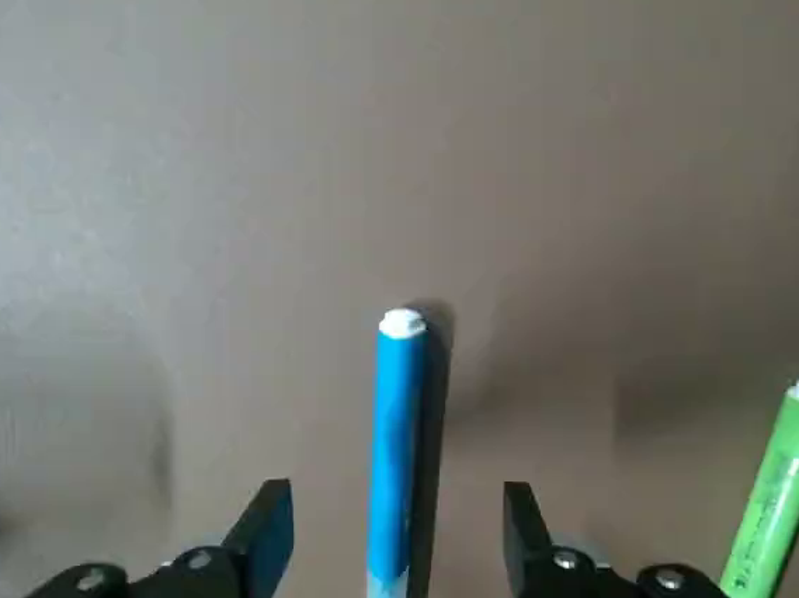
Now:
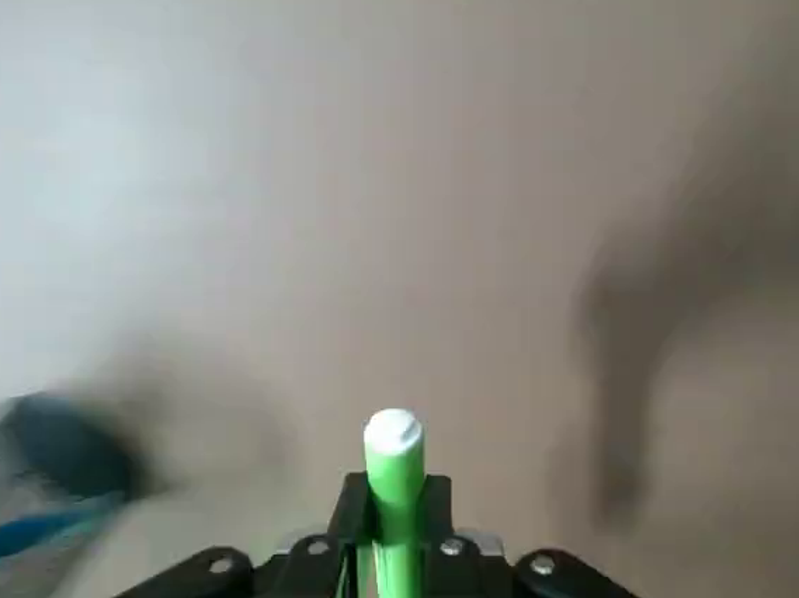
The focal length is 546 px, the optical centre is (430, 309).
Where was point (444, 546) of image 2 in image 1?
on the gripper
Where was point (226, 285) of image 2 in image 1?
[32, 230]
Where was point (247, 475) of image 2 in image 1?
[24, 536]
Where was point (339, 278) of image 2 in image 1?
[178, 219]
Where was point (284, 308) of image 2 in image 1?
[104, 262]
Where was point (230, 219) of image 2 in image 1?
[49, 137]
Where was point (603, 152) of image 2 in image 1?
[478, 61]
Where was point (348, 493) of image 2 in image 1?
on the gripper
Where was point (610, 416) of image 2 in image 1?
[501, 408]
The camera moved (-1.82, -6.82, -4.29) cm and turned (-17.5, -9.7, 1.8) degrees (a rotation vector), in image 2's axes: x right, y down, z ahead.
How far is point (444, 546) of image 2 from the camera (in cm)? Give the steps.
Match in image 1: it moves with the camera, so can't triangulate
Estimated depth ≈ 10.8 cm
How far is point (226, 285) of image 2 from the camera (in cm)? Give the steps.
Match in image 1: (32, 230)
Lens distortion: small
Without the rotation = (32, 230) rotated by (17.5, 9.7, -1.8) degrees = (128, 76)
Parallax in y = 76 - 285 = -209 px
Pixels from centre = 76 - 309 = -233 px
Depth = (focal length · move down - pixels from centre · move ahead) / parallax = (546 · (-6.82) - (-233) · (-4.29)) / (-209) = (-3723.72 - 999.57) / (-209) = -4723.29 / (-209) = 22.6 cm
